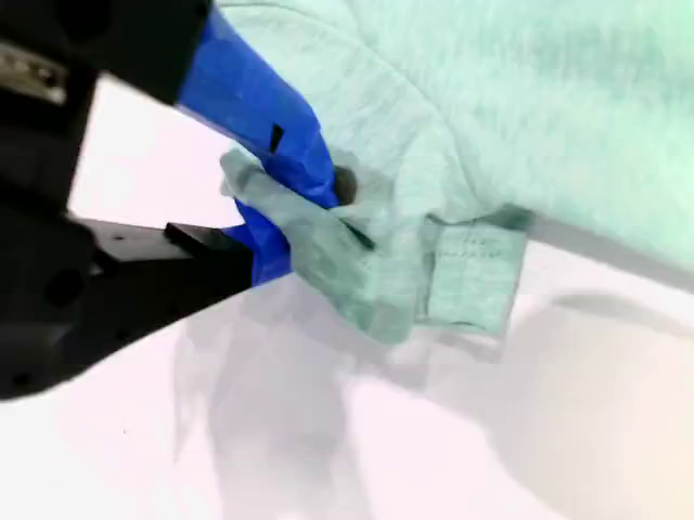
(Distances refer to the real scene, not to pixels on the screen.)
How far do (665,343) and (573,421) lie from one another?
0.070 ft

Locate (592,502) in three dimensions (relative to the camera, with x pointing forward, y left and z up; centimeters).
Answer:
(7.8, -4.4, -4.3)

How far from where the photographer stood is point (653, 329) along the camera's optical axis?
0.240 ft

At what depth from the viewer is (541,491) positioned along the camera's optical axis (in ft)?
0.27

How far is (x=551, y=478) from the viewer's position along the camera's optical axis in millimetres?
82

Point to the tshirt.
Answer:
[543,98]

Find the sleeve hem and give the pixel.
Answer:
(466, 283)

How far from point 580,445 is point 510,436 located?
0.01 metres

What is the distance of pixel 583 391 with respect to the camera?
0.08 meters

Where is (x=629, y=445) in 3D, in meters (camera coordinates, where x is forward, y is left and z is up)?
(0.074, -0.049, -0.032)

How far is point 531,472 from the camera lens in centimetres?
8.4

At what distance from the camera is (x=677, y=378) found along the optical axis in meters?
0.07

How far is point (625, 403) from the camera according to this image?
0.245ft

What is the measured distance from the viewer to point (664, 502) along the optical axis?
0.07 m
